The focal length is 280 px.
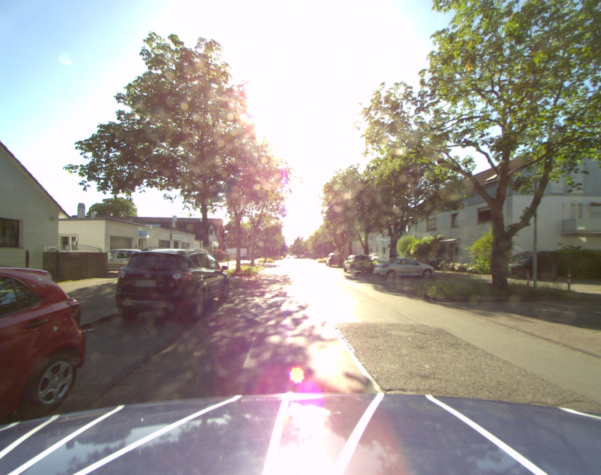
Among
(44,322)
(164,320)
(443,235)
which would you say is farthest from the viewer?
(443,235)

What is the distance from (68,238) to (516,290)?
94.5ft

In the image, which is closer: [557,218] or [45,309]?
[45,309]

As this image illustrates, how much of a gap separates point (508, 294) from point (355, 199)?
1363 cm

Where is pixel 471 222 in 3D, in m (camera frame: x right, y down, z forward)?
(15.31, -1.28, 25.95)

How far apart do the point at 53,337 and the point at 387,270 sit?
56.8 ft

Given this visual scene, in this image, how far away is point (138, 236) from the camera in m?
21.3

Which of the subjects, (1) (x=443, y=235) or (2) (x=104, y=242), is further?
(1) (x=443, y=235)

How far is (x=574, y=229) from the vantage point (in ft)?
69.0

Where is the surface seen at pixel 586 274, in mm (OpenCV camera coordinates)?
(17481, 2357, 17806)

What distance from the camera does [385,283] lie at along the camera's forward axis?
54.1 feet

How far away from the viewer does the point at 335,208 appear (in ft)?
90.4

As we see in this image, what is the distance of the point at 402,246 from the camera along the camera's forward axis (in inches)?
1348

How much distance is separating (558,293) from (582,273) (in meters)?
10.9

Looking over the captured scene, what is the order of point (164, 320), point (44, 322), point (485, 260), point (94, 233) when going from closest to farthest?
1. point (44, 322)
2. point (164, 320)
3. point (94, 233)
4. point (485, 260)

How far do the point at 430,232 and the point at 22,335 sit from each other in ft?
114

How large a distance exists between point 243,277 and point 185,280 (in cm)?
1261

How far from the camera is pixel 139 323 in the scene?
6.38 metres

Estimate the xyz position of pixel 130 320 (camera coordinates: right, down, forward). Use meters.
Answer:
(-3.89, 1.89, 6.01)

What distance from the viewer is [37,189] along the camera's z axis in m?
12.5

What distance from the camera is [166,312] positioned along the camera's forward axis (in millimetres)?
5442

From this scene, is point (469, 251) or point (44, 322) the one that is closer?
point (44, 322)

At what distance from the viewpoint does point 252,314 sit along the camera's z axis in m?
7.49
